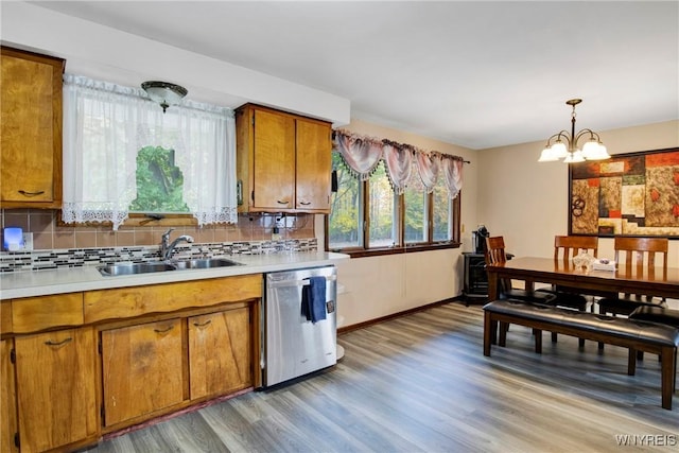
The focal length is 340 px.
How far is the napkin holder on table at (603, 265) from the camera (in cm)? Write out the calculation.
Edges: (592, 264), (615, 266)
Actual size ≈ 20.1 cm
Apparent size = √((615 - 592)² + (266 - 264)²) = 23 px
Distance from the camera = focal length · actual size / apparent size = 340 · 20.1 / 23 = 297.1 cm
